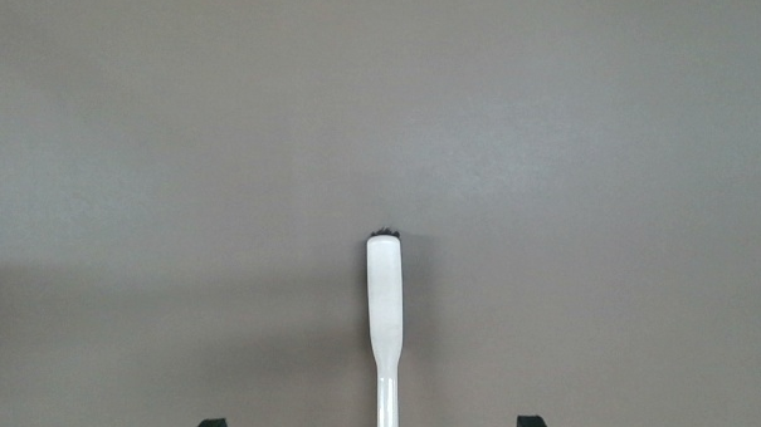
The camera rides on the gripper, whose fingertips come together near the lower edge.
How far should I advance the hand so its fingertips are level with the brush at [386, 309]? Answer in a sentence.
Looking down the gripper's axis, the fingertips are behind the brush at [386, 309] by 38.9 centimetres.

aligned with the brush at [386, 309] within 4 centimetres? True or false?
false

